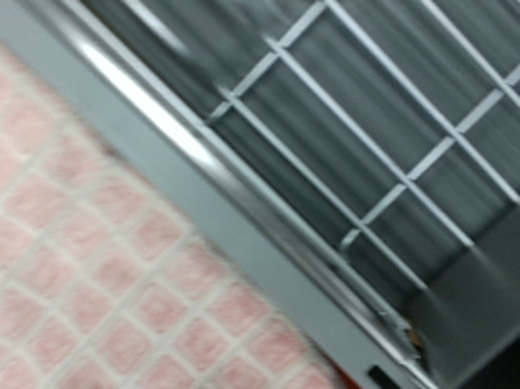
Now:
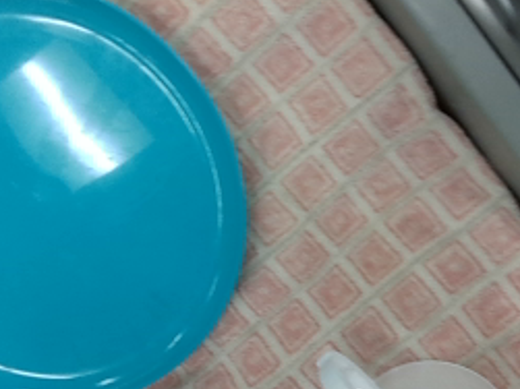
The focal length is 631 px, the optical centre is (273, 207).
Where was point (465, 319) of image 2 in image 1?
[178, 356]
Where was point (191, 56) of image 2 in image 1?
out of view
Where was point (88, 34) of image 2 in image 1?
out of view
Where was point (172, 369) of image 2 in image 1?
out of view
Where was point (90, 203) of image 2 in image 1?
out of view
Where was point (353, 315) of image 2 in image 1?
[68, 367]
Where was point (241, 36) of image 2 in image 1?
out of view
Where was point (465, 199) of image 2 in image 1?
[156, 240]
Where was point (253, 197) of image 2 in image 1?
out of view
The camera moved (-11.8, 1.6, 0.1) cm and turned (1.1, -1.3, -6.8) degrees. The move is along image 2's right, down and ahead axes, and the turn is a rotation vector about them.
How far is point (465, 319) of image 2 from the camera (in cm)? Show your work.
Same point in image 1: (178, 356)
Lens distortion: small
Corrected for the turn = (178, 356) rotated by (-1.1, 1.3, 6.8) degrees = (174, 357)
Disparity in x = 174 - 465 = -291 px
Pixels from centre = 174 - 273 = -99 px
Depth = (focal length * move right - pixels from centre * move ahead) / disparity = (631 * (-11.8) - (-99) * 0.1) / (-291) = (-7445.8 - (-9.9)) / (-291) = -7435.9 / (-291) = 25.6 cm
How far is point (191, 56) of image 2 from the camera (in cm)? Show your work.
Same point in image 1: out of view, so can't triangulate
Estimated depth ≈ 24.7 cm
